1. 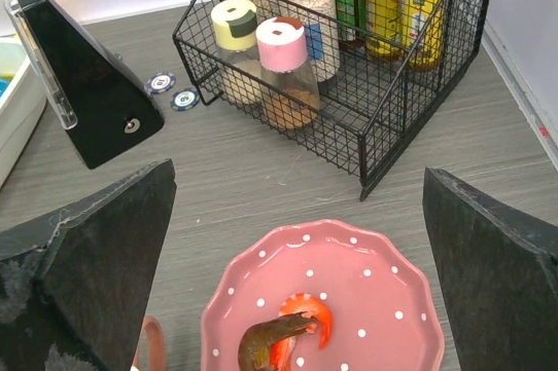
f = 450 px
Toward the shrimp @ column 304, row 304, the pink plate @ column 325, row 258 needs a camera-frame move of 2.0 cm left, 2.8 cm down and 3.7 cm back.
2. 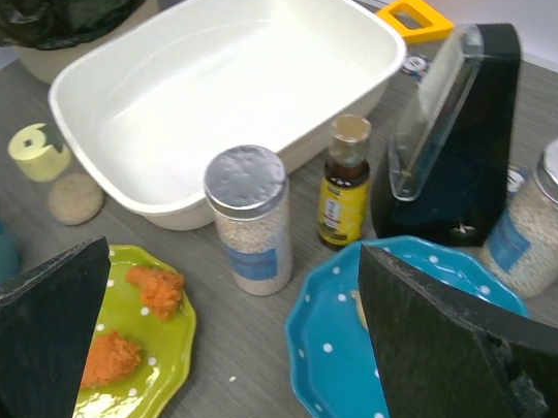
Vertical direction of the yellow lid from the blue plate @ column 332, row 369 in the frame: up
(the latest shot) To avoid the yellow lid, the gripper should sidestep right.
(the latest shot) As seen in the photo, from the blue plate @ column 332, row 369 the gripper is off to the left.
